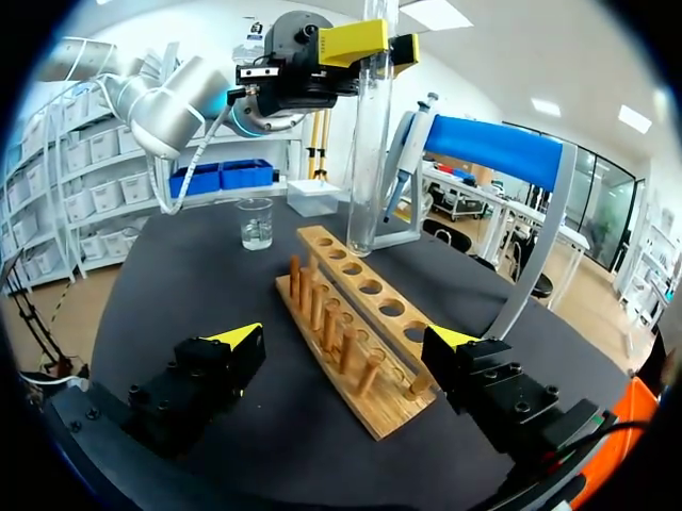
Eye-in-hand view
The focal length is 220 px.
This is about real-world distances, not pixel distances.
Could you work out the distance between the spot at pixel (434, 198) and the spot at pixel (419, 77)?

191.8 cm

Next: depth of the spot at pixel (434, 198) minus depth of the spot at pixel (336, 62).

308.8 cm

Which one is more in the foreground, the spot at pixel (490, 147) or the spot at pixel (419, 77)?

the spot at pixel (490, 147)

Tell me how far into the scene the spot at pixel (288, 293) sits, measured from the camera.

27.9 cm

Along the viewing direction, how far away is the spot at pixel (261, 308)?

26.8 cm

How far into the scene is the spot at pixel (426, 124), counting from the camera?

28.7 cm

